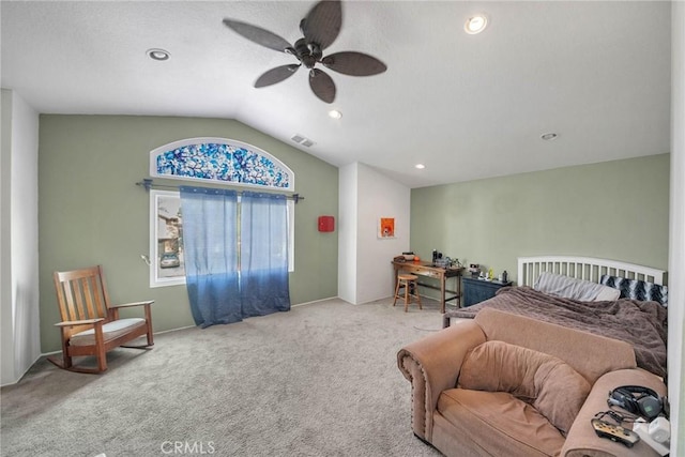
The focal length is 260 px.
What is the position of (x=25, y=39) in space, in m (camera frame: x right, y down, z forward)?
(-2.24, -1.33, 1.87)

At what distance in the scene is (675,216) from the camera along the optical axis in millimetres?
1318

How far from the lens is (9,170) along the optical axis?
2318 millimetres

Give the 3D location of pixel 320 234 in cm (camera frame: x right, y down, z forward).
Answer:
(-41, 12, 489)

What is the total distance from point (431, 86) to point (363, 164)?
90.6 inches

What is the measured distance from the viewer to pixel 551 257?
3721 mm

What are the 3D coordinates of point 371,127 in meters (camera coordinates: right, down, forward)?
(0.38, -1.31, 3.46)

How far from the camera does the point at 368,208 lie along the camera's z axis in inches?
192

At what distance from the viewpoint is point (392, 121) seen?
322cm

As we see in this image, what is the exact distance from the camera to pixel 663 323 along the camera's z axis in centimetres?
234

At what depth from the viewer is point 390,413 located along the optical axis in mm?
2010

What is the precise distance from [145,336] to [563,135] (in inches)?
218

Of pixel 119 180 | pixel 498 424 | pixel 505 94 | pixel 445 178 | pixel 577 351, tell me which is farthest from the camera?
pixel 445 178

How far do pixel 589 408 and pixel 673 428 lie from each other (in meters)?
0.46

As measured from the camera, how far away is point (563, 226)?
12.1 feet

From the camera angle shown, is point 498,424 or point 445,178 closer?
point 498,424

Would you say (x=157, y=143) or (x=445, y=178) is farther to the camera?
(x=445, y=178)

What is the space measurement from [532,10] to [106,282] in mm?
4726

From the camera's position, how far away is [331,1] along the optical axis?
1.39m

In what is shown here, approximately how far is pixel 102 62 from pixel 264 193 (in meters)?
2.32

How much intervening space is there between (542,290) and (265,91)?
4.24 meters

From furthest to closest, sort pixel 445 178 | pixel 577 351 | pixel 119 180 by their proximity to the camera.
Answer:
pixel 445 178, pixel 119 180, pixel 577 351

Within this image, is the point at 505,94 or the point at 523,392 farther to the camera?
the point at 505,94
